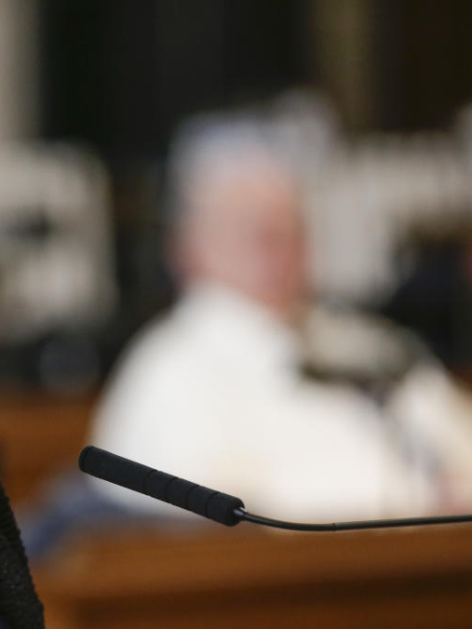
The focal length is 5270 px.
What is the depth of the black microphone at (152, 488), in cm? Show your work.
Edges: (79, 456), (241, 515)
Physical size across the line of sight ~ 12.4 cm
Size in the image = sqrt((241 - 79)**2 + (515 - 456)**2) = 172 px
Distance = focal length * physical size / size in the image = 5270 * 12.4 / 172 = 379.9 cm
